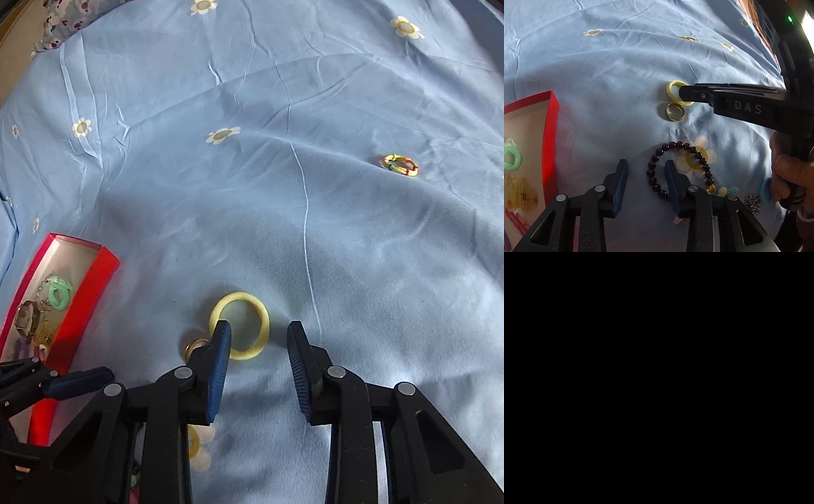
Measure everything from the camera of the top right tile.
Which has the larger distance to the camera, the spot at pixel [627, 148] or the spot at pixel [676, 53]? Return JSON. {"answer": "spot at pixel [676, 53]"}
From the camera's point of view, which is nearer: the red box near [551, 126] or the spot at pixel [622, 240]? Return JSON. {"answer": "spot at pixel [622, 240]"}
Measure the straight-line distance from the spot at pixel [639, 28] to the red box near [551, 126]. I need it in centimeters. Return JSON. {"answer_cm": 26.4}
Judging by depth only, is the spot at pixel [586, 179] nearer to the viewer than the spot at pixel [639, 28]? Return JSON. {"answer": true}
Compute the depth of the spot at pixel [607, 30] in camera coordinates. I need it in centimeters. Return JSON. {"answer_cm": 21.7}
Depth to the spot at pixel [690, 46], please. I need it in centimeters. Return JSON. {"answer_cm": 21.4}
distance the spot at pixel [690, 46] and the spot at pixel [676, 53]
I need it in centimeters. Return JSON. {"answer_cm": 4.5}
